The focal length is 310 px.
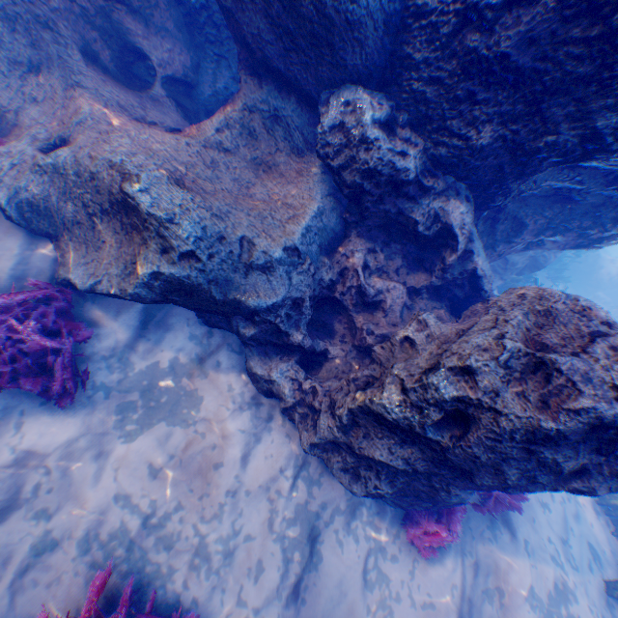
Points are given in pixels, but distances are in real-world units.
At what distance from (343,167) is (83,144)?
3.46 m

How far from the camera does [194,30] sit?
536 cm

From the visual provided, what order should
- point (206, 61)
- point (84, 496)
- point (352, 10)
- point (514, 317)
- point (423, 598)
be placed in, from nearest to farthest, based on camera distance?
point (514, 317) < point (352, 10) < point (84, 496) < point (423, 598) < point (206, 61)

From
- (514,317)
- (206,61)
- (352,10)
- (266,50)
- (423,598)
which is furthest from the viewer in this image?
(206,61)

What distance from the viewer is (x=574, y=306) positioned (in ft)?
9.84

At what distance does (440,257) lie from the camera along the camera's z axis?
4.62m

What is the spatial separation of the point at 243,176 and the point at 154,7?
3.23m

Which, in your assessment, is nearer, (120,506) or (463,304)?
(120,506)

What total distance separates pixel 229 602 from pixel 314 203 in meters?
5.10

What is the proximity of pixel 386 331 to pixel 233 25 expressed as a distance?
15.0 feet

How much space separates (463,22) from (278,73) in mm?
2280

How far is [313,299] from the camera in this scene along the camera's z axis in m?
4.59

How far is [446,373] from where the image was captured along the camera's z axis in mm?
2947

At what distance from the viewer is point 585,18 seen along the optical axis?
8.68 ft

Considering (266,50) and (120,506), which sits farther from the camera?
(266,50)

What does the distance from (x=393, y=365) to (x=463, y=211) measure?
2.47 metres

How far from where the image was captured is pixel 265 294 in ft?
13.3

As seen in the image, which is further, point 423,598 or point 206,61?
point 206,61

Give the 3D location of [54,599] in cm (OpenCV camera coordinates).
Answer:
(-256, 291, 310)

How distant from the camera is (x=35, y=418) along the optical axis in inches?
155

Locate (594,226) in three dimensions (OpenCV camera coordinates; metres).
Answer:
(4.84, -1.40, 5.25)

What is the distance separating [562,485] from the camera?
9.92ft

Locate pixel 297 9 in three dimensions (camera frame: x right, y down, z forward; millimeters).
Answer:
(-125, -3371, 3475)
